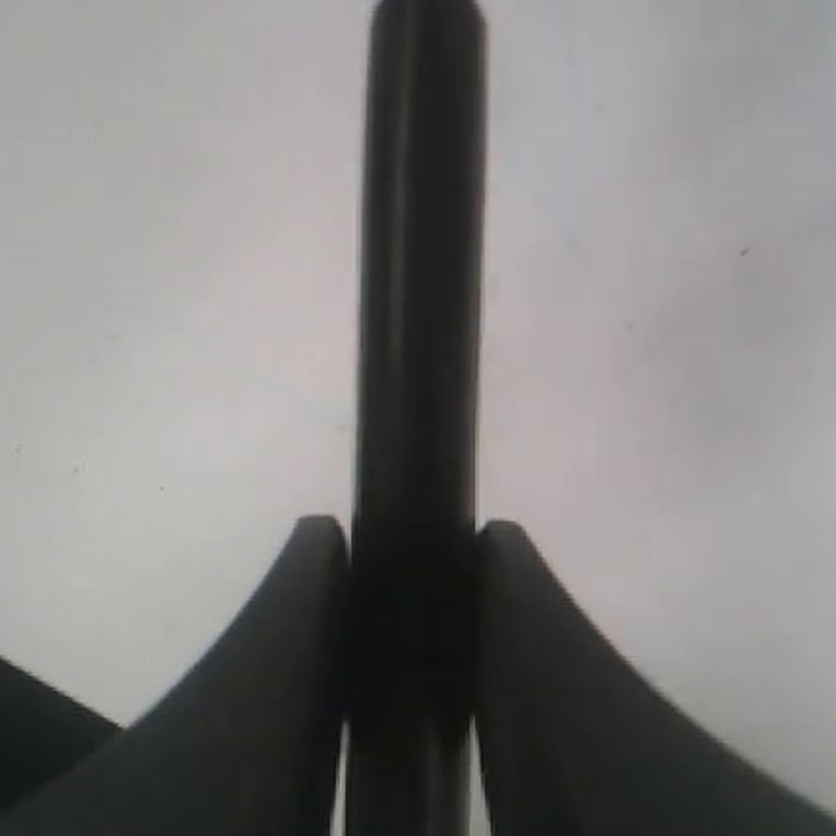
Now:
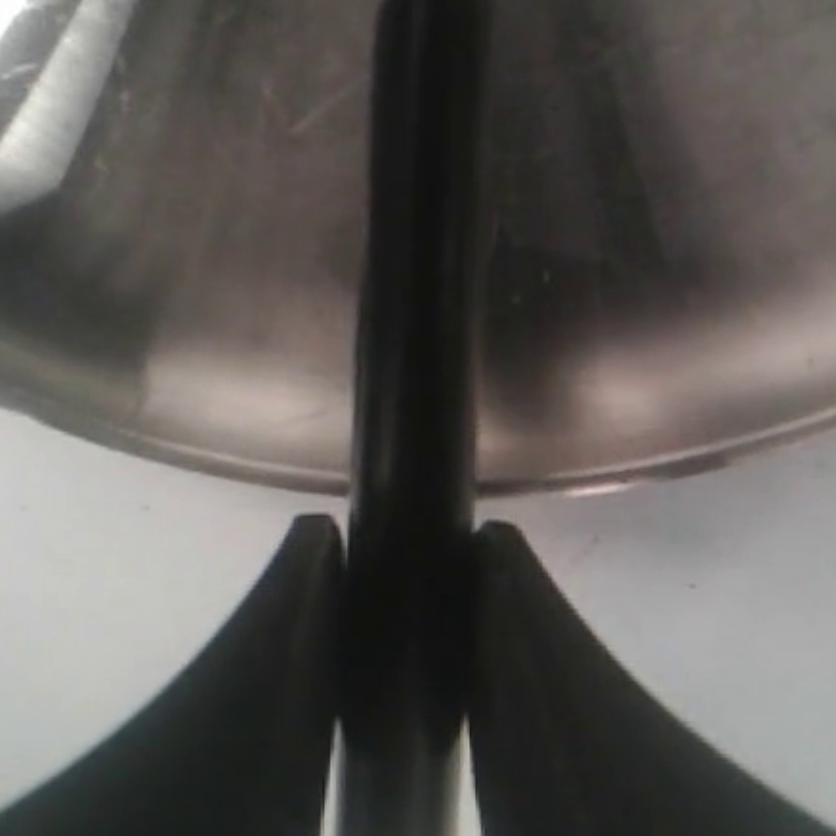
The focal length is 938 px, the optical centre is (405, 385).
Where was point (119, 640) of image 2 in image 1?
out of view
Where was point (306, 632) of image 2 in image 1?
on the gripper
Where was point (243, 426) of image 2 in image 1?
out of view
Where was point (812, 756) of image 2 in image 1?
[632, 150]
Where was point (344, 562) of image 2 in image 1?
on the gripper
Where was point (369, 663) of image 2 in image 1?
on the gripper
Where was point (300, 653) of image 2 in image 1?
on the gripper
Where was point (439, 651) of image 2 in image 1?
moved
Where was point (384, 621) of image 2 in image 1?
on the gripper
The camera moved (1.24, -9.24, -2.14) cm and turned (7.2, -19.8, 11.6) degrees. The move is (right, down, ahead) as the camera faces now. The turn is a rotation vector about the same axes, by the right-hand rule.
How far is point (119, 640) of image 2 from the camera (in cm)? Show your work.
Match in image 1: out of view, so can't triangulate
Depth by eye ≈ 16.5 cm
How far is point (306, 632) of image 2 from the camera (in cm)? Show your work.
Match in image 1: it moves with the camera, so can't triangulate
Depth by eye ≈ 9.2 cm
